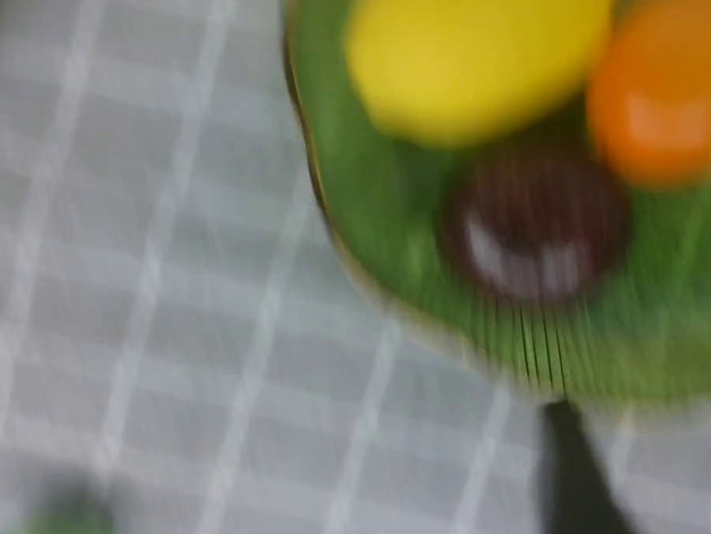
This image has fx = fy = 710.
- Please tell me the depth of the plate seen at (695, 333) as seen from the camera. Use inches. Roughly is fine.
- 10 inches.
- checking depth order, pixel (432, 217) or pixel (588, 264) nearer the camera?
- Pixel (588, 264).
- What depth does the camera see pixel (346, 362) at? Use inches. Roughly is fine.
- 11 inches.
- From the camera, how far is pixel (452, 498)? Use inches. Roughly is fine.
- 11 inches.
